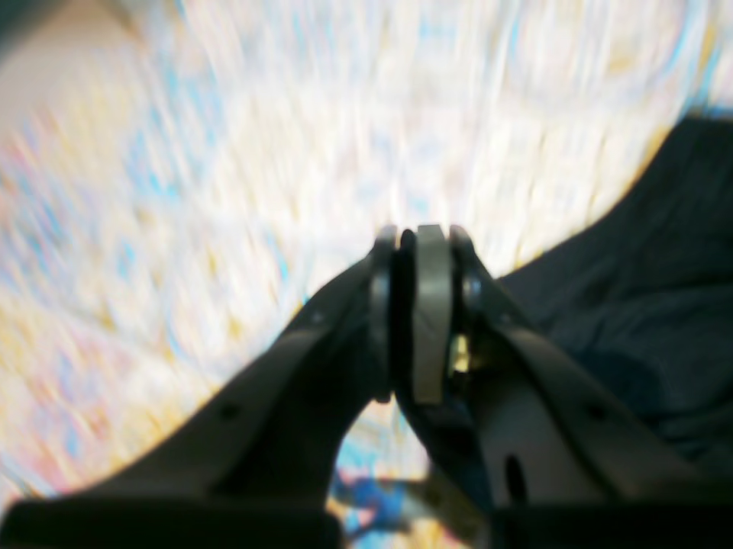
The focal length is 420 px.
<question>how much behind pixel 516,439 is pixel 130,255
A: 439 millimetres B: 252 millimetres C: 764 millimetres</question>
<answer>B</answer>
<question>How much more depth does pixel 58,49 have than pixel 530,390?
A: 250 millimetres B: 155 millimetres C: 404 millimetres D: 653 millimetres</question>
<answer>C</answer>
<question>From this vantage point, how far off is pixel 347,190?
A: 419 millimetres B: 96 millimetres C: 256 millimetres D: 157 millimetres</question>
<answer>C</answer>
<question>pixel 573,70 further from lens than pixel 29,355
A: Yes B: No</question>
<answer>B</answer>
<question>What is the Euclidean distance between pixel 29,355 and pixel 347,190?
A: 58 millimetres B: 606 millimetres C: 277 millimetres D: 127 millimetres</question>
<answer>C</answer>
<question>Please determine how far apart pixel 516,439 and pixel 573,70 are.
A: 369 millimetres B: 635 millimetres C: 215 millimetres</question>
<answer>C</answer>
